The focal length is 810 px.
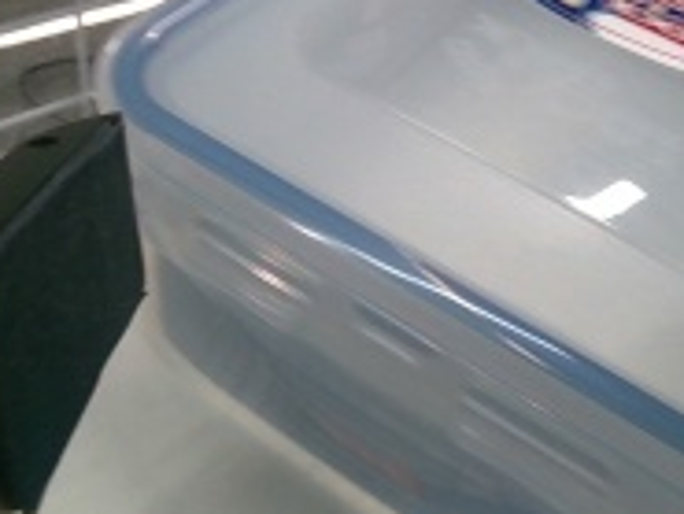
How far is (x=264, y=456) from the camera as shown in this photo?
355 millimetres

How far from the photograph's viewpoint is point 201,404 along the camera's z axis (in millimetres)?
366

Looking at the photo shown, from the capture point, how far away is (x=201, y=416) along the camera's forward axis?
36.4cm

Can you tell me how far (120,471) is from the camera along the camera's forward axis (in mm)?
344

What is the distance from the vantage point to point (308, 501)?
1.136 feet

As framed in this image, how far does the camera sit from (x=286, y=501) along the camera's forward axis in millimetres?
345

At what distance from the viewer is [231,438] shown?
0.36 m
